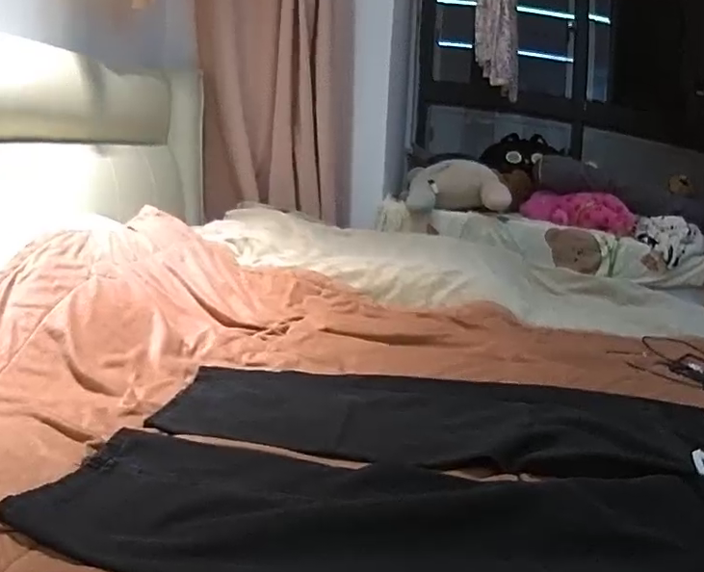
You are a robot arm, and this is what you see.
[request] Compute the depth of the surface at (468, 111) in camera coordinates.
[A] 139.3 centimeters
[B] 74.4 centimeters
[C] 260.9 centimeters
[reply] [C] 260.9 centimeters
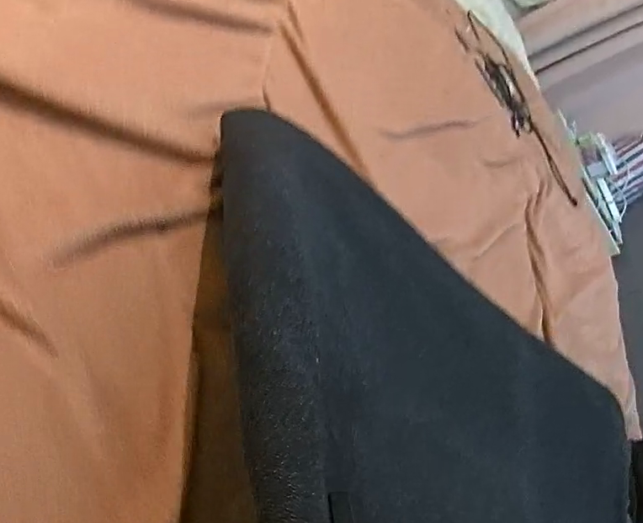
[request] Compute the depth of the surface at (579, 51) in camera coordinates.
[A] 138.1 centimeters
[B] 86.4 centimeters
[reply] [A] 138.1 centimeters
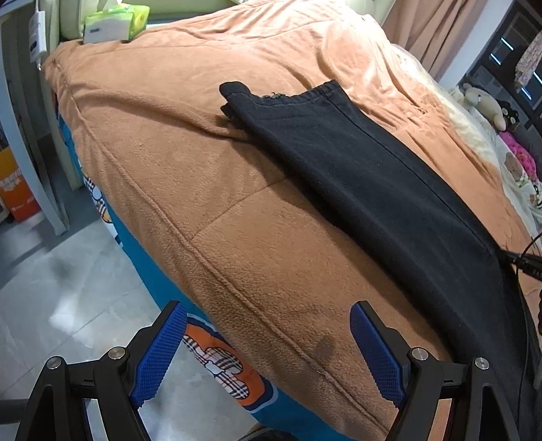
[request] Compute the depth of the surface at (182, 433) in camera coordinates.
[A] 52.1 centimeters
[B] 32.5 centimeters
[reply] [B] 32.5 centimeters
